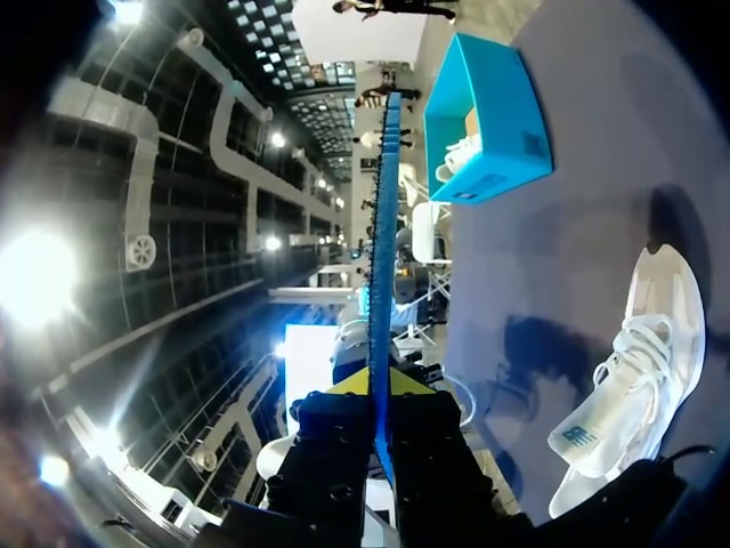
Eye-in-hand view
Depth check: is the spot at pixel (191, 260) in front of the spot at pixel (480, 180) from the camera's point of view?
(a) No
(b) Yes
a
Say which is nearer to the lens: the spot at pixel (501, 337) or the spot at pixel (567, 151).
(a) the spot at pixel (501, 337)
(b) the spot at pixel (567, 151)
b
In the actual world, the spot at pixel (306, 346) is how far from the spot at pixel (191, 260)?
(a) 439 centimeters
(b) 795 centimeters
(c) 243 centimeters
a
How far back from the lens is the spot at pixel (305, 230)?
(a) 393 centimeters
(b) 762 centimeters
b
